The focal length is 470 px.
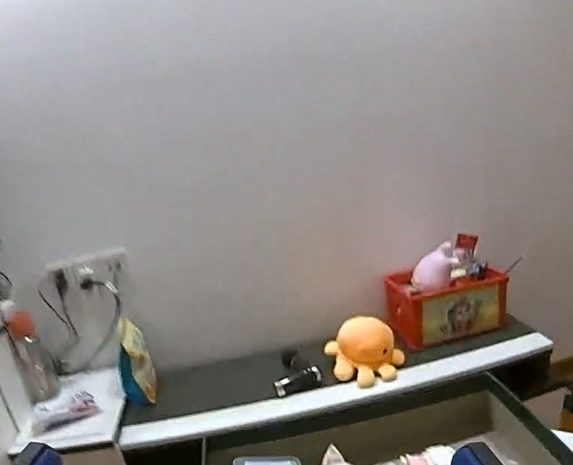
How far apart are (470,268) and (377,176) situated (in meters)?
0.389

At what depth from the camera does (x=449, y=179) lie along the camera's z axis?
138.5cm

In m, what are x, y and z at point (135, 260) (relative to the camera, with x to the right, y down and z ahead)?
(-0.423, 0.073, 1.262)

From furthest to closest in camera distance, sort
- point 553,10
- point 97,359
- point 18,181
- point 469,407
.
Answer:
point 553,10 > point 97,359 > point 18,181 > point 469,407

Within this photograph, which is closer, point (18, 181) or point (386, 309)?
point (18, 181)

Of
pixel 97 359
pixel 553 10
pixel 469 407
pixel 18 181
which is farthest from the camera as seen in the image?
pixel 553 10

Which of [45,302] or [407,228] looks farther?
[407,228]

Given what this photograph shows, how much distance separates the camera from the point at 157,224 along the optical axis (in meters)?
1.258

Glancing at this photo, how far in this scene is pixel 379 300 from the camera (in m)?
1.401

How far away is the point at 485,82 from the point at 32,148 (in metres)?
1.376

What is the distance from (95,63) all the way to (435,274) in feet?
3.606

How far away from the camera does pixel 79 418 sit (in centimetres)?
101.4

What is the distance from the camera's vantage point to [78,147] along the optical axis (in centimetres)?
118.9

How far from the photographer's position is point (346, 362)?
1119mm

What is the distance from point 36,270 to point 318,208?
83.6 cm

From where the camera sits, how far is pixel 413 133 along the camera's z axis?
134.4 centimetres

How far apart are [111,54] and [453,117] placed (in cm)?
101.2

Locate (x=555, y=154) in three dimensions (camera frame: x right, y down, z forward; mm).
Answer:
(944, -308, 1442)

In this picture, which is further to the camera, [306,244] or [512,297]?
[512,297]

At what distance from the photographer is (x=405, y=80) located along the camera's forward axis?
131.7 cm

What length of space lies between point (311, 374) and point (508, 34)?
126.6 cm

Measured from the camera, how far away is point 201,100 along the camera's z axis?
1230 mm

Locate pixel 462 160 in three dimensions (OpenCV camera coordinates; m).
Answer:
(0.549, -0.240, 1.383)
